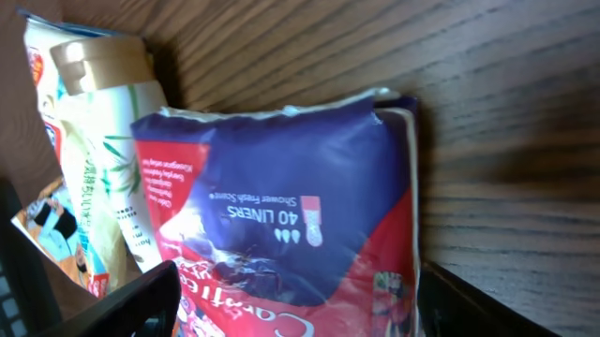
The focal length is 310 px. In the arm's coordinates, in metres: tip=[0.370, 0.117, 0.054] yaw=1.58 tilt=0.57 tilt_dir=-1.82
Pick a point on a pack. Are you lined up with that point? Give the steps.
Pack: at (280, 215)
Going straight down, the gripper lands at: (305, 269)
Error right in the picture ≈ -0.010 m
Error up in the picture ≈ 0.016 m
Picture right, in the arm's axes = (cos(yaw), sin(yaw)) = (cos(1.58), sin(1.58)) = (-0.009, 1.000)
Picture up, in the arm's axes = (-sin(yaw), cos(yaw)) = (-1.000, -0.009)
Move = error right · picture right + error up · picture up = -0.010 · (-0.009, 1.000) + 0.016 · (-1.000, -0.009) = (-0.016, -0.010) m
Goal = tip + move = (0.370, 0.117) + (-0.016, -0.010) = (0.354, 0.107) m
Length of the move = √((-0.016)² + (-0.010)²) = 0.019 m
Lined up (within 0.02 m)? 0.019 < 0.02, so yes
